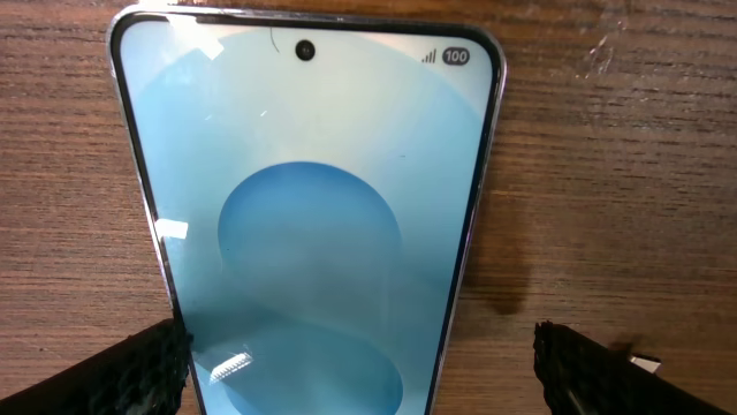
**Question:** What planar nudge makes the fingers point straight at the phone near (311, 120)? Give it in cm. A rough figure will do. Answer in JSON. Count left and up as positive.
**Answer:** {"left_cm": 1, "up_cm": 6}

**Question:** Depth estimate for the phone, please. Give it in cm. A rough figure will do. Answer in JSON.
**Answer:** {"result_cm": 7}

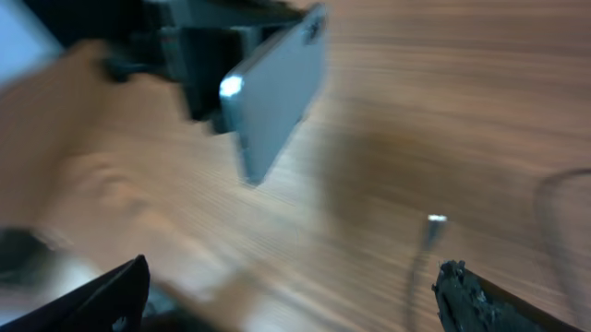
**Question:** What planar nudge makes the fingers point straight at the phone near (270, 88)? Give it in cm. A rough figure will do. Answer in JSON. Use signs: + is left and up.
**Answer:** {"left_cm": 1, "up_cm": 4}

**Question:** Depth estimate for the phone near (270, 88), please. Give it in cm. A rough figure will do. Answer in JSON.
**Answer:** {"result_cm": 17}

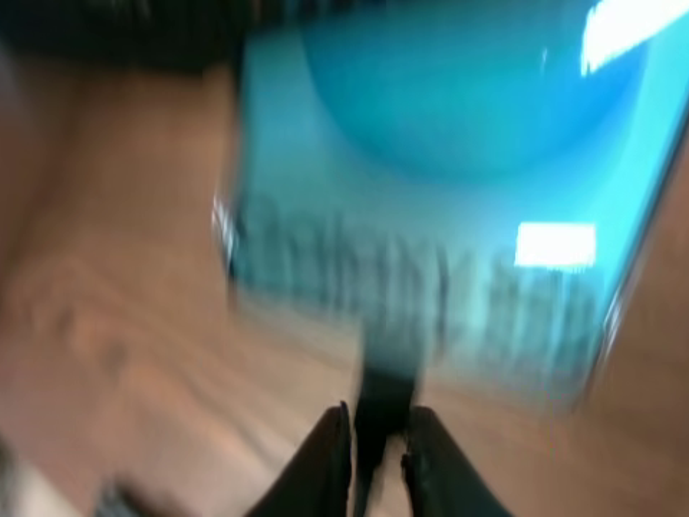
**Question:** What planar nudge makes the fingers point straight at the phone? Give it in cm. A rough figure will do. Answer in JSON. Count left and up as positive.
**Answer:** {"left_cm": -1, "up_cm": 6}

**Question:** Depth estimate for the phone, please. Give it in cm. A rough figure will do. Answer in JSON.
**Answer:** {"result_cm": 7}

